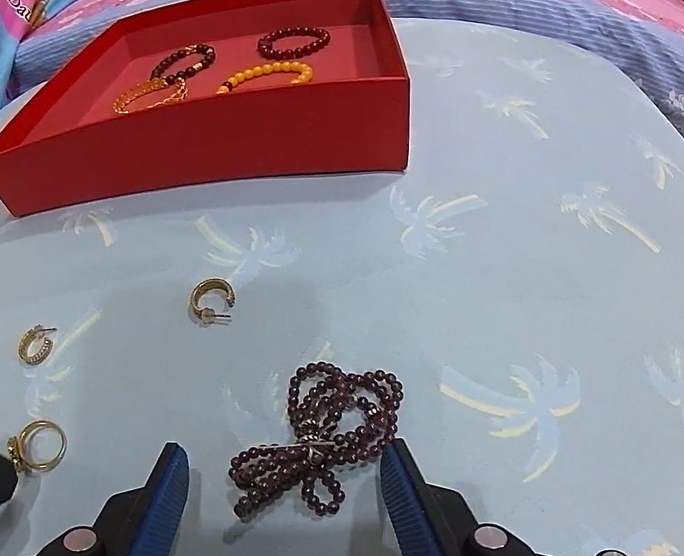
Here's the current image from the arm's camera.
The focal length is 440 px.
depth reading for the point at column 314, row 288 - 171 mm
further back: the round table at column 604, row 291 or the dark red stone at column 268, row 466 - the round table
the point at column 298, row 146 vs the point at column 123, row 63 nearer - the point at column 298, row 146
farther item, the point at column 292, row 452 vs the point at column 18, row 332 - the point at column 18, row 332
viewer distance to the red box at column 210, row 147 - 198 mm
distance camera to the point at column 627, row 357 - 144 mm
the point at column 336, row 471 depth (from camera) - 126 mm
